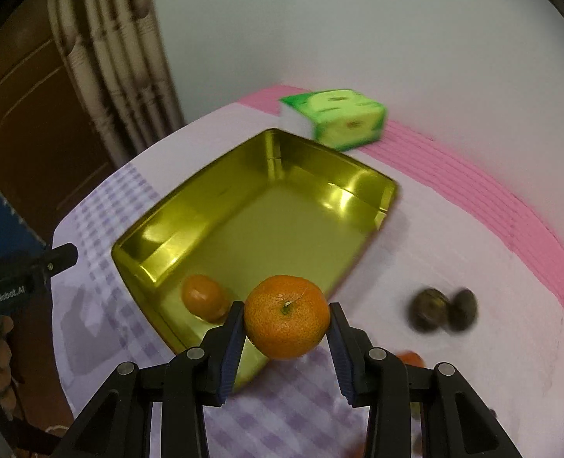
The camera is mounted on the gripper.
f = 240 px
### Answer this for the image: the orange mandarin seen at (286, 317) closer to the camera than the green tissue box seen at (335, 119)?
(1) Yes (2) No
(1)

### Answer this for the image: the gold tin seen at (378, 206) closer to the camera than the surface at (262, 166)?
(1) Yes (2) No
(1)

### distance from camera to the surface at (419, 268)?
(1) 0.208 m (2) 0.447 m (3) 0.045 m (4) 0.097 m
(1)

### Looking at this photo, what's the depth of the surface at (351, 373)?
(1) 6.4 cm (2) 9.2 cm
(1)

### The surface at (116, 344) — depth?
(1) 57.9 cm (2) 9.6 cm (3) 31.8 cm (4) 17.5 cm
(4)

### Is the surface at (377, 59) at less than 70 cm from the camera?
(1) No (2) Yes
(2)

